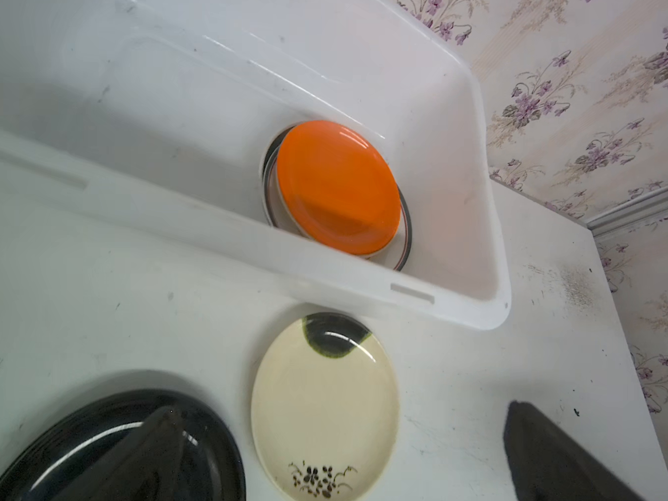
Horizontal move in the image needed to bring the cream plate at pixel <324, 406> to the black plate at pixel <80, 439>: left.
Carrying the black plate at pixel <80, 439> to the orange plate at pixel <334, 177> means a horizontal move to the right in the frame.
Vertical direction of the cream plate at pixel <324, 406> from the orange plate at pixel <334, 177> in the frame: down
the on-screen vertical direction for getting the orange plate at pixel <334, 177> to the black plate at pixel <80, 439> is down
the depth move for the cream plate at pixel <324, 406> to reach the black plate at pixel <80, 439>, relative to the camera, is closer
